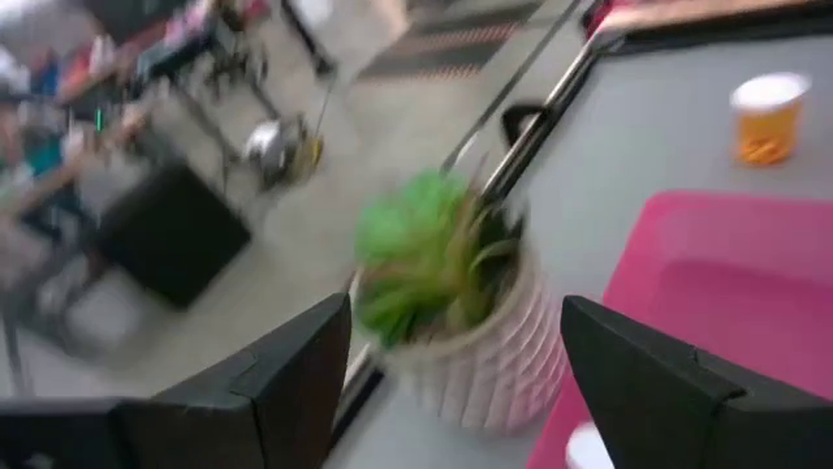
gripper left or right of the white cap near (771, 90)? Left
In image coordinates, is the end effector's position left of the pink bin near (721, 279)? Yep
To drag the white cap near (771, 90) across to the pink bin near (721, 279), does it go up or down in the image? Down
